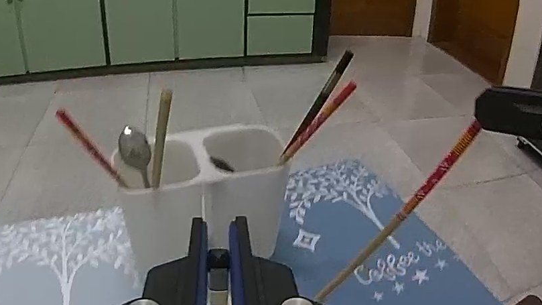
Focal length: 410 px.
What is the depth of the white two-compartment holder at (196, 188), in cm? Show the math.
True span ≈ 13.8 cm
Edge pixels: (123, 208), (285, 185)
Span in the image = √((285 - 123)² + (208 - 185)²) = 164 px
Distance from the camera = focal length × true span / span in the image = 410 × 13.8 / 164 = 34.5 cm
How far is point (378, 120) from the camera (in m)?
1.702
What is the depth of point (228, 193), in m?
0.337
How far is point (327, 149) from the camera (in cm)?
151.2
